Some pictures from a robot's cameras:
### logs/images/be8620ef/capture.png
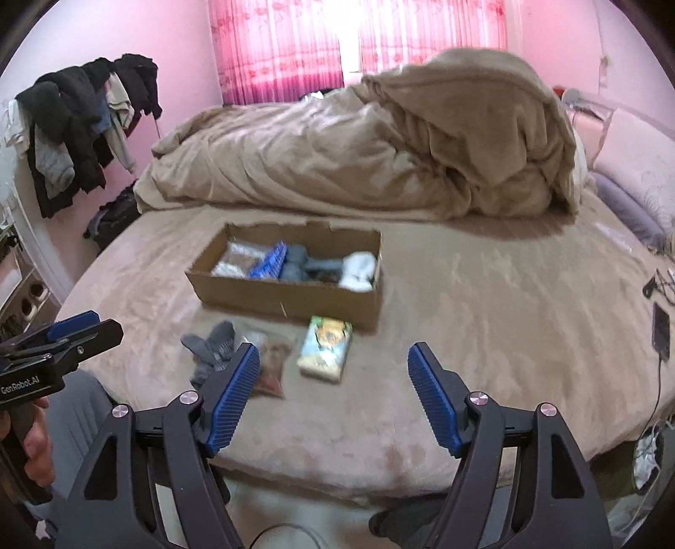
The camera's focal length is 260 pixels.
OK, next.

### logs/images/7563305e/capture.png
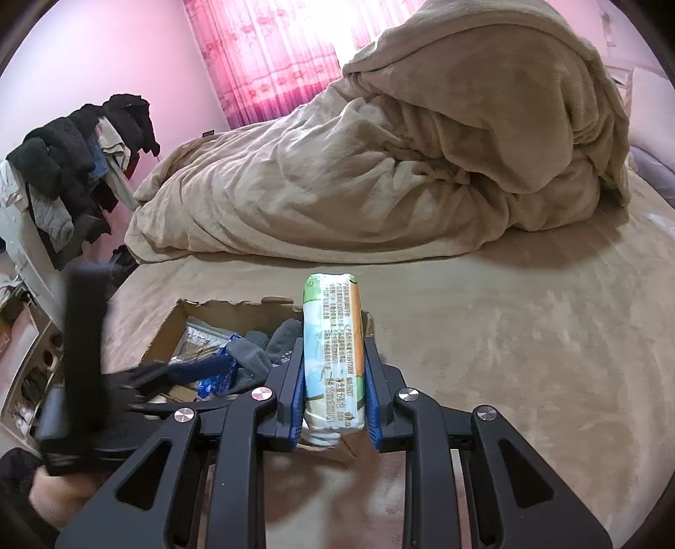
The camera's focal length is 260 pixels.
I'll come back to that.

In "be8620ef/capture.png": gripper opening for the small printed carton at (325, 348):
1.9 inches
